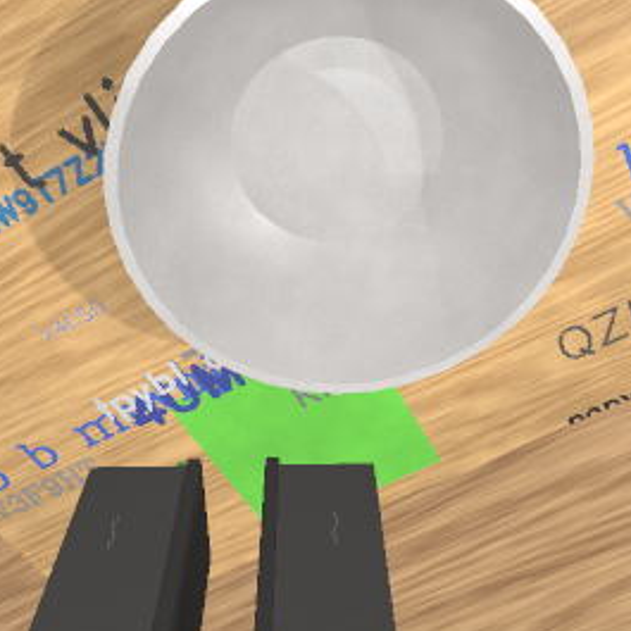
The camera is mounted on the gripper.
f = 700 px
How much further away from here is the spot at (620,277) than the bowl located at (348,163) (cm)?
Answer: 3 centimeters
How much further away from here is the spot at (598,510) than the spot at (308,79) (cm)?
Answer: 10 centimeters
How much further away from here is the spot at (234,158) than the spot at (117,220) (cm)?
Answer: 3 centimeters
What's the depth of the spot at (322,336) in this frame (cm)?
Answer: 20 centimeters
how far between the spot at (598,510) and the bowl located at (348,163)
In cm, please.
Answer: 18 centimeters
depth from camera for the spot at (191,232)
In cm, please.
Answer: 19 centimeters
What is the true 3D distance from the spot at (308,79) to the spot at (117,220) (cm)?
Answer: 6 centimeters
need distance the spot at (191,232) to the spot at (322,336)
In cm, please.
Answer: 5 centimeters
